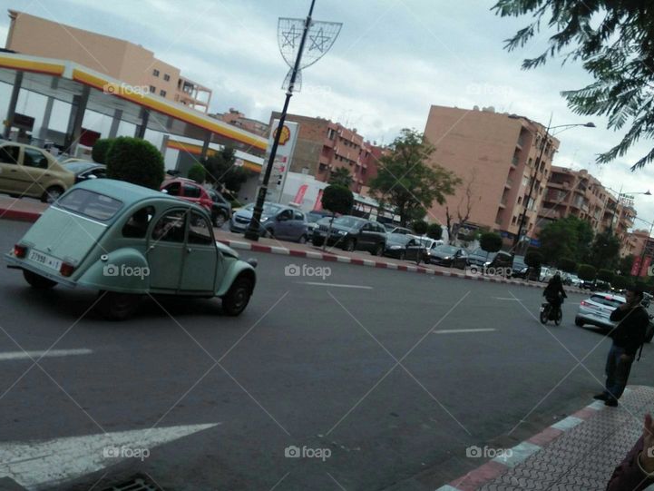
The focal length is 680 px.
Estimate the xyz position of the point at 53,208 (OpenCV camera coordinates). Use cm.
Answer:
(-334, -45, 815)

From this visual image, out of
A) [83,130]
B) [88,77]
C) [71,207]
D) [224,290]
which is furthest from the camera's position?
[83,130]

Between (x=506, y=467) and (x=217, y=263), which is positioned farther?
(x=217, y=263)

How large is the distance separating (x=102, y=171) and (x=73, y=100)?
2323 cm

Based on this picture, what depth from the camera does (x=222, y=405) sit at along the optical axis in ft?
19.9

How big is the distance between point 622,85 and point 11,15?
8132 centimetres

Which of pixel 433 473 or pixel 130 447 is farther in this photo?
pixel 433 473

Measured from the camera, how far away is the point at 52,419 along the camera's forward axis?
4791 mm

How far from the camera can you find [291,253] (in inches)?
906

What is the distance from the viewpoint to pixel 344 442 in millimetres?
5911

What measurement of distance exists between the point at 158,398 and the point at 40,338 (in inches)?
65.4

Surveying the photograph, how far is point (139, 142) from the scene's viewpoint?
65.9 ft

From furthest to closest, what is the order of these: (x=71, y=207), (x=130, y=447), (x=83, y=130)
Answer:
(x=83, y=130) → (x=71, y=207) → (x=130, y=447)

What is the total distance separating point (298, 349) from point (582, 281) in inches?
2276

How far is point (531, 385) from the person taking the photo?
10583 millimetres

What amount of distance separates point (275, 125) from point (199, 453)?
968 inches

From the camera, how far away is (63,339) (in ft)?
22.1

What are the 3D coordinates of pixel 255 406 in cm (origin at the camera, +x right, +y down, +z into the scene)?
(-66, 149, 628)

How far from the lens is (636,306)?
32.9 feet

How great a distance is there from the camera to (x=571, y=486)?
5778 millimetres

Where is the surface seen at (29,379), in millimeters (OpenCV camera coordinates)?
(-2425, 1095, 5431)

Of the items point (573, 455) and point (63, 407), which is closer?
point (63, 407)

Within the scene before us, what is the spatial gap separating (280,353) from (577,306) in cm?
2738
